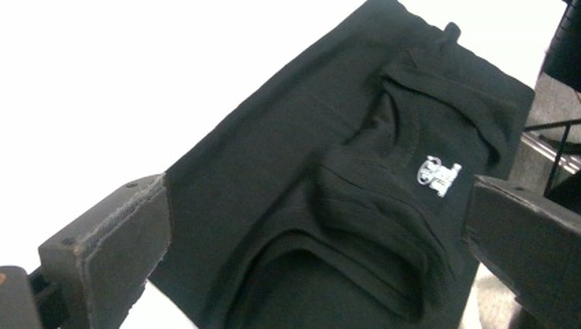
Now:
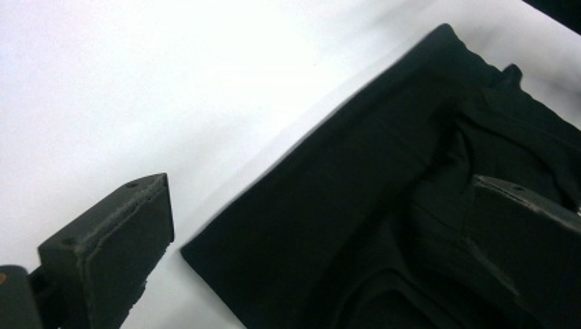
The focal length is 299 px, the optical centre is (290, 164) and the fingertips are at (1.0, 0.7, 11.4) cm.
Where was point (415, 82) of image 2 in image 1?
[348, 50]
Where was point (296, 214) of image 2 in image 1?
[217, 188]
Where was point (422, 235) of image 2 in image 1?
[328, 195]
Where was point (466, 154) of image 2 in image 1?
[392, 116]
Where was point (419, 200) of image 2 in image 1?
[327, 163]
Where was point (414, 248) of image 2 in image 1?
[321, 209]
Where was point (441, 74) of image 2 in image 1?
[376, 39]
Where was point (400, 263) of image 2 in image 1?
[310, 225]
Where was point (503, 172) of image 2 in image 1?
[427, 129]
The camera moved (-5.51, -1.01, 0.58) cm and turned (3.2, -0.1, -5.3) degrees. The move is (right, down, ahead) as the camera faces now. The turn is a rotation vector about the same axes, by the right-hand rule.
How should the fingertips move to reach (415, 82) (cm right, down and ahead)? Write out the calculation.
Same point in image 1: (348, 50)
Lens distortion: small
With the camera's turn undone = (348, 50) rotated by (-3.2, 0.1, 5.3) degrees = (357, 74)
Disparity in x = 357 - 415 = -58 px
Pixels from centre = 357 - 290 = 67 px
Depth = (focal length × move right - pixels from centre × move ahead) / disparity = (299 × (-5.51) - 67 × 0.58) / (-58) = (-1647.49 - 38.86) / (-58) = -1686.35 / (-58) = 29.1 cm
Right of the camera = (x - centre x) × depth / focal length = (415 - 290) × 29.1 / 299 = 12.2 cm
Down from the camera = (y - centre y) × depth / focal length = (82 - 164) × 29.1 / 299 = -8.0 cm
From the fingertips = (right, down, depth) - fingertips = (12.2, -8.0, 29.1) - (1.0, 0.7, 11.4) = (11.2, -8.7, 17.7) cm
Between the fingers? no
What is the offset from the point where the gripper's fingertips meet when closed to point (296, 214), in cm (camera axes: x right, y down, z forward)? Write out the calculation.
Same point in image 1: (217, 188)
Lens distortion: small
With the camera's turn undone = (217, 188) rotated by (-3.2, 0.1, 5.3) degrees = (214, 198)
Disparity in x = 214 - 296 = -82 px
Pixels from centre = 214 - 290 = -76 px
Depth = (focal length × move right - pixels from centre × move ahead) / disparity = (299 × (-5.51) - (-76) × 0.58) / (-82) = (-1647.49 - (-44.08)) / (-82) = -1603.41 / (-82) = 19.6 cm
Right of the camera = (x - centre x) × depth / focal length = (296 - 290) × 19.6 / 299 = 0.4 cm
Down from the camera = (y - centre y) × depth / focal length = (214 - 164) × 19.6 / 299 = 3.3 cm
From the fingertips = (right, down, depth) - fingertips = (0.4, 3.3, 19.6) - (1.0, 0.7, 11.4) = (-0.6, 2.6, 8.2) cm
Between the fingers? no
